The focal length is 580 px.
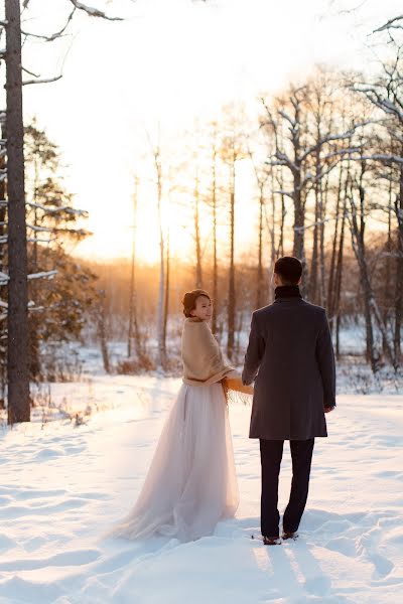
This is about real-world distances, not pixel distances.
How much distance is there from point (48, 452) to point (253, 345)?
4674 mm

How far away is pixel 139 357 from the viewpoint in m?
24.7

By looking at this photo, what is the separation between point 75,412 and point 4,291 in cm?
399

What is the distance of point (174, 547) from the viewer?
13.1 ft

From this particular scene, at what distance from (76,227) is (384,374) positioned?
35.7 feet

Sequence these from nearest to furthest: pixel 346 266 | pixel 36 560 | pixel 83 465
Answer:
pixel 36 560 < pixel 83 465 < pixel 346 266

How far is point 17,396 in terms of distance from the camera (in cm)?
1042

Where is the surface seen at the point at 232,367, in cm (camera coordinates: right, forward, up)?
(24, 455, -52)

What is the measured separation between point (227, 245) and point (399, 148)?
42.8ft

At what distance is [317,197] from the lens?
27641 mm

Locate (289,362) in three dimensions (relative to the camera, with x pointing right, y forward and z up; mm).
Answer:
(589, 3859, -407)

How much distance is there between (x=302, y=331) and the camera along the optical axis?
12.7ft

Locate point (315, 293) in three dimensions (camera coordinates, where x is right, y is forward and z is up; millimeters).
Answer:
(5974, 30172, 447)

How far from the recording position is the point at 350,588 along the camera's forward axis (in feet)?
10.8

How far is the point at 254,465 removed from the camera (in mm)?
6551

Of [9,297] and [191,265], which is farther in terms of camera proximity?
[191,265]

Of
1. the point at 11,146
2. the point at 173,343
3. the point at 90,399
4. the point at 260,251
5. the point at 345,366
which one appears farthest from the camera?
the point at 173,343

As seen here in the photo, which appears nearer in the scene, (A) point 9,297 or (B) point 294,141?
(A) point 9,297

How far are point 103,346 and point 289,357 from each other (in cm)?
2522

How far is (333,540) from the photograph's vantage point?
403 centimetres

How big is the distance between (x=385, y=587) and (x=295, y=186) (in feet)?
52.3

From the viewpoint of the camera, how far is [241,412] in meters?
10.7

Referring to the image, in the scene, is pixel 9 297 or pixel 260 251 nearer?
pixel 9 297
